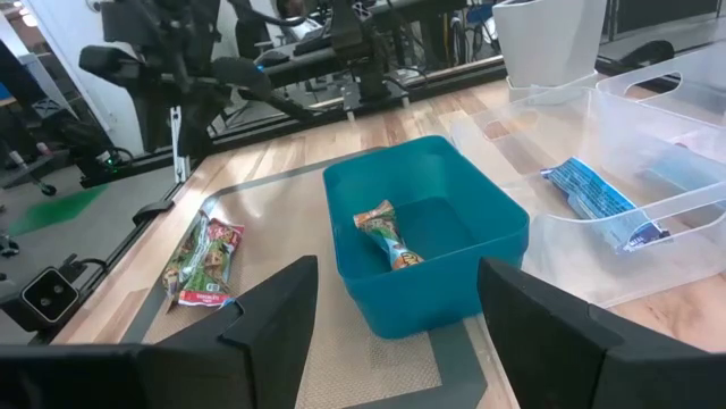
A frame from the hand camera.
Query: Under 30cm from my fingertips to the teal tray at (499, 243)? (Y/N)
Result: Y
